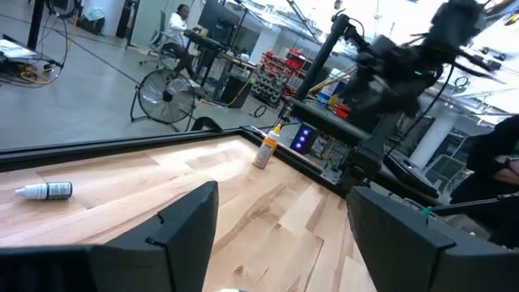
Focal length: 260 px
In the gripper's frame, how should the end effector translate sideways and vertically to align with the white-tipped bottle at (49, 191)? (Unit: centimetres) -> Move 25.2 centimetres to the left and 9.1 centimetres down.
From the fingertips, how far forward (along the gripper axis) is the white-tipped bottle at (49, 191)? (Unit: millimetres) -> About 164 millimetres, forward only.
